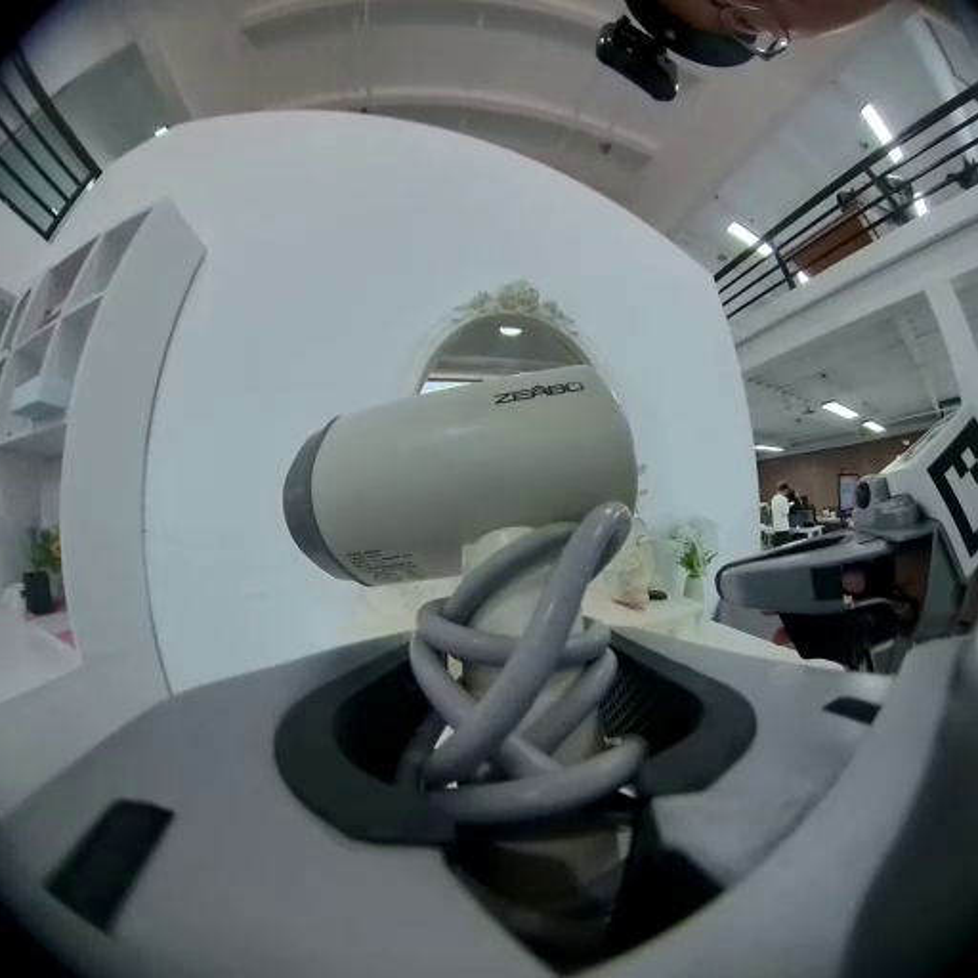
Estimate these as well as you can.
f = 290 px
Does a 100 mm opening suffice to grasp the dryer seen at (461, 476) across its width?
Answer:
yes
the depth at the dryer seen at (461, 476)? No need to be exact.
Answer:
Estimated at 4 in.
